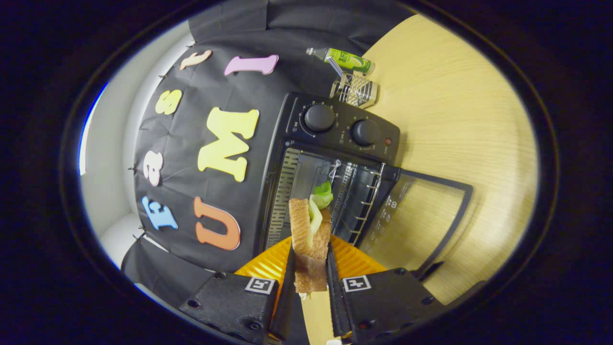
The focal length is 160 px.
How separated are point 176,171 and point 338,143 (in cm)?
93.4

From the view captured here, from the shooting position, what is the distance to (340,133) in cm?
17.8

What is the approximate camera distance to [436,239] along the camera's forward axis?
11.8cm

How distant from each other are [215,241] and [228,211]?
0.824ft

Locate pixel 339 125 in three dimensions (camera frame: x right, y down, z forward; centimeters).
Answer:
(3.5, -7.3, 17.7)

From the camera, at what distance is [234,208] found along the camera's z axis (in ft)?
2.138

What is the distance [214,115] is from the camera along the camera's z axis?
2.053ft

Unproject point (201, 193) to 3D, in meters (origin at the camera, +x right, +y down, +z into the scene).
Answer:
(-0.557, 0.085, 0.659)

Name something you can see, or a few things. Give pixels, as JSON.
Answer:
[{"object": "pale wooden worktop", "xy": [455, 120]}, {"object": "black toaster oven", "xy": [335, 158]}, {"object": "shiny metal wire holder", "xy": [355, 90]}, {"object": "glossy green plastic bottle", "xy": [345, 58]}]

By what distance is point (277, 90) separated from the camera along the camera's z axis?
586 mm

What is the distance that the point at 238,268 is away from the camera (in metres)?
0.682

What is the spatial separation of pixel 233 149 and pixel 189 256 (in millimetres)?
860

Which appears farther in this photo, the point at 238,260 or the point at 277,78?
the point at 238,260

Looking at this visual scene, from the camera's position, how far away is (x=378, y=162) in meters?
0.206

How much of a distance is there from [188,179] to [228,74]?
0.694m

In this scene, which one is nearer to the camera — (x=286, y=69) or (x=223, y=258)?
(x=286, y=69)

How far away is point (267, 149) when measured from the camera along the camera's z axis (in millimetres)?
623
